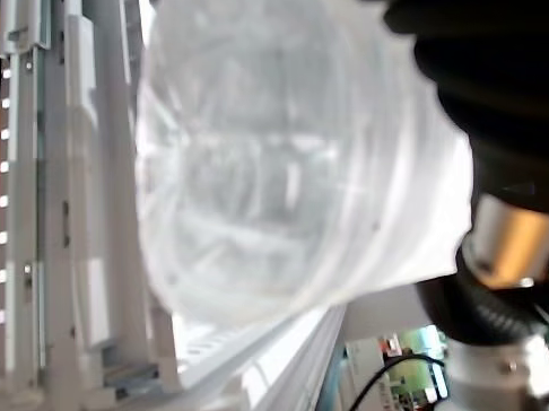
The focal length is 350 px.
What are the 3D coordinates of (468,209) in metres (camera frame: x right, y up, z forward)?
(0.077, -0.002, 0.134)

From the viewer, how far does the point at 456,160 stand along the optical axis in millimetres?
134

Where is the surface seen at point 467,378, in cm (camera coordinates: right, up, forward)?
(10.1, -9.1, 17.5)

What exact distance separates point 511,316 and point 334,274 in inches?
3.48

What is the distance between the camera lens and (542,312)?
151 millimetres

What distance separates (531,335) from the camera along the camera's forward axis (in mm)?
158

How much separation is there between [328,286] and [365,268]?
0.077 feet

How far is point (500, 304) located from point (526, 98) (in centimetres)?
13.3

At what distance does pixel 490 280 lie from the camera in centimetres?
14.5

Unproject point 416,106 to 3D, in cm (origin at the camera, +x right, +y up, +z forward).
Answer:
(5.3, 3.7, 12.8)

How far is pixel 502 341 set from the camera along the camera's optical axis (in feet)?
0.533

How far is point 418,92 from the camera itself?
12.6 centimetres

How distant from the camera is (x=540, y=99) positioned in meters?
0.057

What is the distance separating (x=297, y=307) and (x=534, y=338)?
0.121 m

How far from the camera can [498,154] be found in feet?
0.249

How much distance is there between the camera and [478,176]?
94 mm

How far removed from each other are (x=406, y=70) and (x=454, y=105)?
5.8 centimetres

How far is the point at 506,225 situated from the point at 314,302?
0.401 ft
